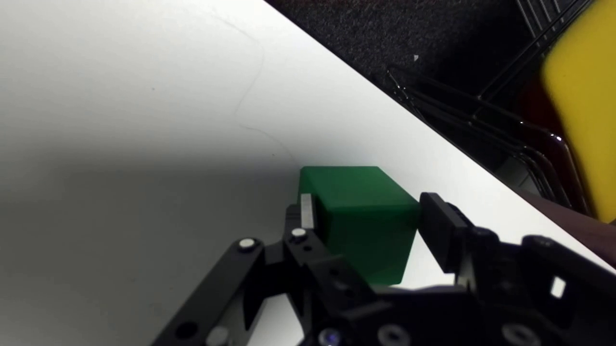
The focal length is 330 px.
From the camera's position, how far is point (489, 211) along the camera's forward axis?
25.7 cm

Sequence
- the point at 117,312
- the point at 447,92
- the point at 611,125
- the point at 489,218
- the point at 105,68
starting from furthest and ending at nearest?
the point at 447,92 > the point at 611,125 > the point at 489,218 > the point at 117,312 > the point at 105,68

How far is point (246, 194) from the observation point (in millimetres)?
190

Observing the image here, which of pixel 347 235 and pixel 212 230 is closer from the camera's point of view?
pixel 347 235

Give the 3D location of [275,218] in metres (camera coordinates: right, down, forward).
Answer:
(-0.017, 0.028, 0.202)

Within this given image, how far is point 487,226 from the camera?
264 millimetres

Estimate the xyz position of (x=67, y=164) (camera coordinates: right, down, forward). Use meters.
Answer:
(-0.111, -0.004, 0.155)

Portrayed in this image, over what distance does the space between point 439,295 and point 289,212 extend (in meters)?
0.08

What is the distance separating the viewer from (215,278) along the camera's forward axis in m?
0.10

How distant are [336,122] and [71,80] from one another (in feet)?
0.42

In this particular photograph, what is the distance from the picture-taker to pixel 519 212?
26.9 cm

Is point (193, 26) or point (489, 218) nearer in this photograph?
point (193, 26)

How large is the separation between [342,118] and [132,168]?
11.4 cm

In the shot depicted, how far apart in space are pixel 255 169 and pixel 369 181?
0.06 meters

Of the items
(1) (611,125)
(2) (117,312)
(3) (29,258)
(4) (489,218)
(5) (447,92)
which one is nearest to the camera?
(3) (29,258)

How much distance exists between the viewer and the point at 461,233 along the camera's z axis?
130 mm

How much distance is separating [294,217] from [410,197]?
2.44 inches

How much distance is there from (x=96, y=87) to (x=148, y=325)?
5.78 inches

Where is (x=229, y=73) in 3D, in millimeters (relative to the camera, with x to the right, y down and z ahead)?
(-36, -48, 160)

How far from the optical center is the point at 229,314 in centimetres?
9.1

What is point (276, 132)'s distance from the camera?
0.18m

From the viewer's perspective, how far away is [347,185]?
6.89 inches

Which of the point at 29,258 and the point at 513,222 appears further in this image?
the point at 513,222
